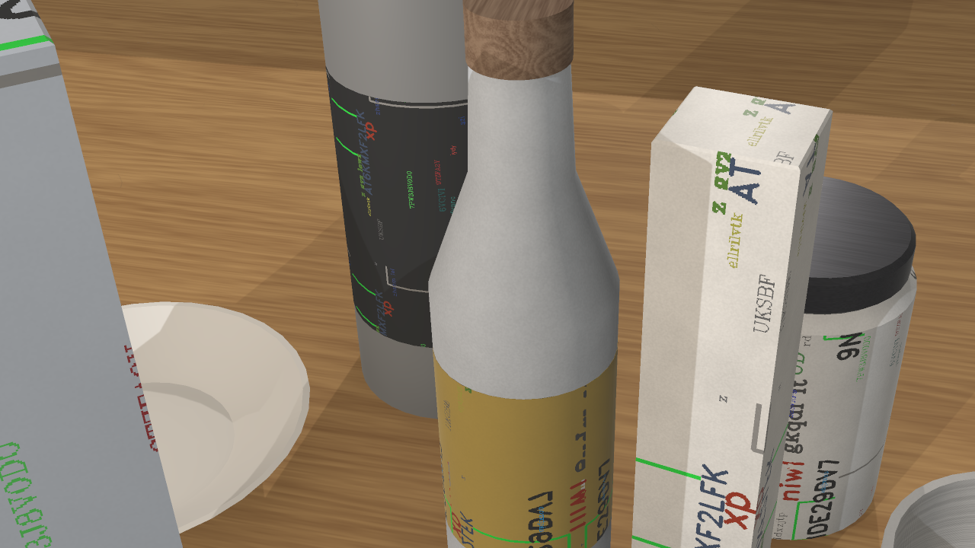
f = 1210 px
Operator: How far back from the lens is the surface at x=663, y=304?
A) 14.0 inches
B) 29.8 inches
Robot: A) 14.0 inches
Operator: How far back from the lens is the bottle seen at x=524, y=302?
A) 7.5 inches
B) 13.8 inches
C) 4.1 inches
D) 2.2 inches
Robot: B) 13.8 inches
Operator: How far back from the lens is the surface at x=110, y=29?
A) 35.9 inches
B) 73.2 inches
C) 25.1 inches
D) 51.2 inches
Robot: A) 35.9 inches
Operator: How far back from the lens is the surface at x=960, y=498?
A) 3.7 inches
B) 1.8 inches
C) 15.0 inches
D) 7.4 inches
Robot: C) 15.0 inches
Operator: How far back from the lens is the surface at x=294, y=124?
A) 4.8 inches
B) 8.8 inches
C) 30.4 inches
D) 16.4 inches
Robot: C) 30.4 inches
Operator: How far back from the lens is the surface at x=452, y=499?
A) 11.5 inches
B) 22.8 inches
C) 16.2 inches
Robot: C) 16.2 inches
Operator: The surface at x=230, y=200 and the surface at x=673, y=513: which is further from the camera?
A) the surface at x=230, y=200
B) the surface at x=673, y=513
Robot: A) the surface at x=230, y=200
